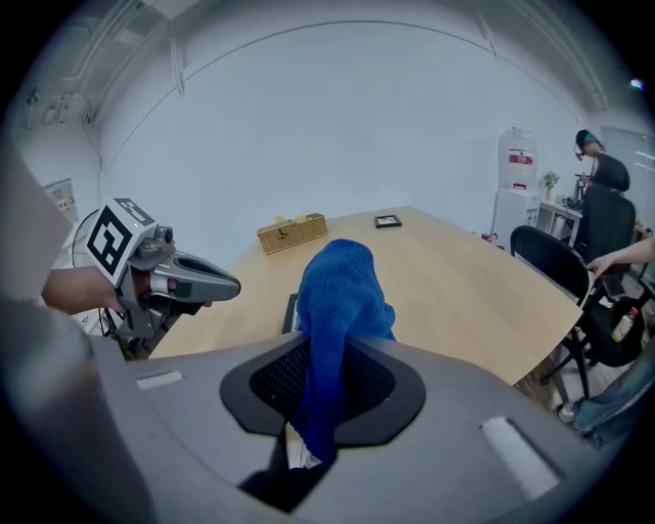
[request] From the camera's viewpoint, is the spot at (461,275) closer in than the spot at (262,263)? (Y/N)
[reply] Y
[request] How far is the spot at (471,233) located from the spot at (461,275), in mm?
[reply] 303mm
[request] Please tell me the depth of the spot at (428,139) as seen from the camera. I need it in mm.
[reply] 740mm
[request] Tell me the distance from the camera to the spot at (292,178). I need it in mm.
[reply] 888mm
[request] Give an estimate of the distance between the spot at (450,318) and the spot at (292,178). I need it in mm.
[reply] 999mm
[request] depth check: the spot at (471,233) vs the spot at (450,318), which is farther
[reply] the spot at (471,233)
